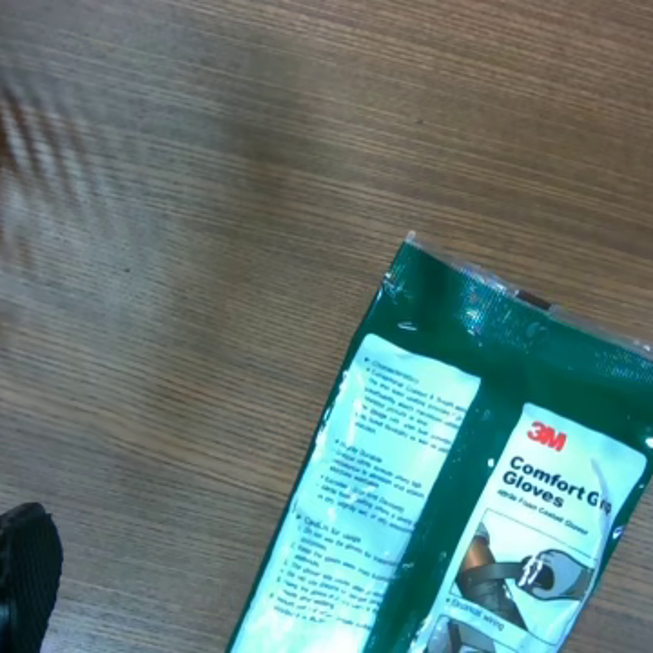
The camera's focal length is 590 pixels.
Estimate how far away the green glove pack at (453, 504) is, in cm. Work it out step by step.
Physical span ≈ 13.2 cm
Edges: (315, 440), (603, 574)
Span in the image = √((603 − 315)² + (574 − 440)²) = 318 px
Depth = focal length × physical span / span in the image = 590 × 13.2 / 318 = 24.5 cm
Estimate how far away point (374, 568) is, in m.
0.237
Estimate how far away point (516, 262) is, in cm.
25.9
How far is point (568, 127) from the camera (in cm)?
26.3
